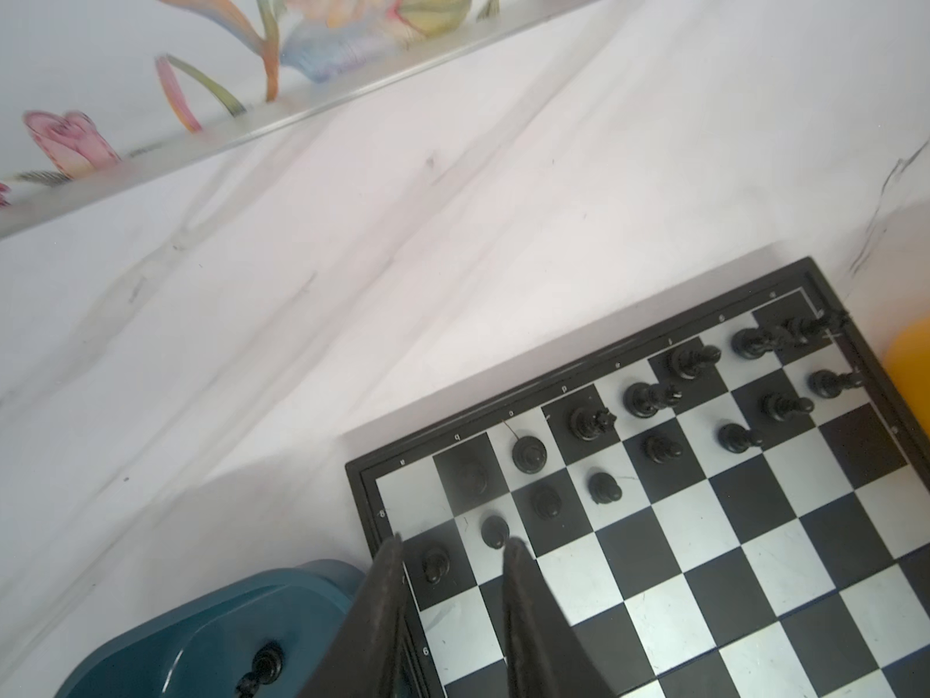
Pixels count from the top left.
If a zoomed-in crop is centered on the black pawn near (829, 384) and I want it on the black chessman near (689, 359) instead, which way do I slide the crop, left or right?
Left
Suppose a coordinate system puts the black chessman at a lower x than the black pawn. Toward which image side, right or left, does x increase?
Right
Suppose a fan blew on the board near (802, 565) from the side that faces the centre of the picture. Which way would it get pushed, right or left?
Right
